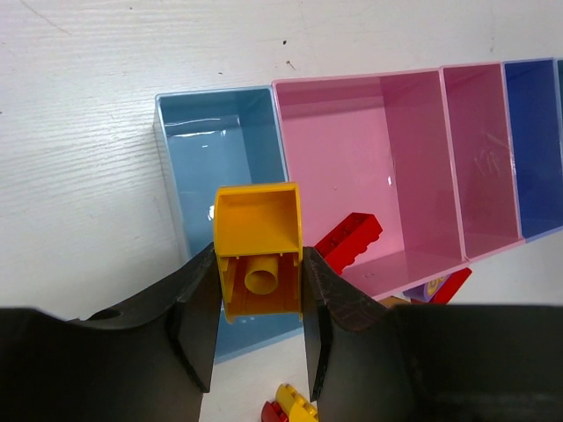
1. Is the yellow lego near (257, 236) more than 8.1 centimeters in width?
No
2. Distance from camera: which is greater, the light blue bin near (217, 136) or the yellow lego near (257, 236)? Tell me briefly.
Farther: the light blue bin
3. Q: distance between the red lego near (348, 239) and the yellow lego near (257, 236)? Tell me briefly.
I'd say 17.0 centimeters.
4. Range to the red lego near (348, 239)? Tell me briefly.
I'd estimate 29.3 centimeters.
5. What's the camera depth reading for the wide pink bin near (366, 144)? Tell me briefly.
That's 33.6 centimeters.
